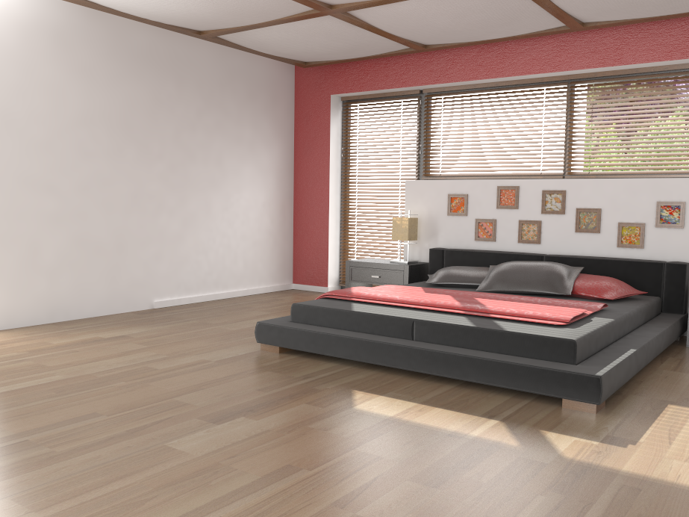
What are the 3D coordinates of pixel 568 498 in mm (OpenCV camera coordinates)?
(739, 791, 2160)

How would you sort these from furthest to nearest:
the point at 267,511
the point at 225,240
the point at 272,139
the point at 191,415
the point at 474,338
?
the point at 272,139 → the point at 225,240 → the point at 474,338 → the point at 191,415 → the point at 267,511

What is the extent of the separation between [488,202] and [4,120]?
3.91 meters

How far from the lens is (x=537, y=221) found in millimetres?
5645

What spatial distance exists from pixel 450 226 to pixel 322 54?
198cm

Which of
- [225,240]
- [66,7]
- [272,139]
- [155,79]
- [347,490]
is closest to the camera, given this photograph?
[347,490]

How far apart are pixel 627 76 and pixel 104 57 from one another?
4282mm

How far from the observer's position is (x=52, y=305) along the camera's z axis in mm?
5157

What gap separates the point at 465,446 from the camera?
2.63m

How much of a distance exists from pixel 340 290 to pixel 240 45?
2.76 m

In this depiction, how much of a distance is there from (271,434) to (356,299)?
68.3 inches

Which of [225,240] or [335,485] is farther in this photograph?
[225,240]

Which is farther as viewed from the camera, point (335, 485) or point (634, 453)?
point (634, 453)

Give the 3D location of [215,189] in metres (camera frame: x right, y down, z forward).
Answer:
(-1.25, -0.67, 6.44)

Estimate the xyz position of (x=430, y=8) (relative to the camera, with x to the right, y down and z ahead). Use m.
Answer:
(0.61, -1.77, 4.70)

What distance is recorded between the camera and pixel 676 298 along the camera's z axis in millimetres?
4872

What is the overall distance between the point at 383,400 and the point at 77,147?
3431 millimetres

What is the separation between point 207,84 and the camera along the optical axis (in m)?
6.29

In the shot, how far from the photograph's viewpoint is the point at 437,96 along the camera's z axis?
21.2 ft

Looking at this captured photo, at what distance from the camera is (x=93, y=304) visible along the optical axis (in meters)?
5.45

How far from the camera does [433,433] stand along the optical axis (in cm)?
277

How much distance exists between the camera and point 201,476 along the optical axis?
2307mm

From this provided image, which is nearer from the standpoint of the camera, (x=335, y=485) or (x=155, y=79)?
(x=335, y=485)
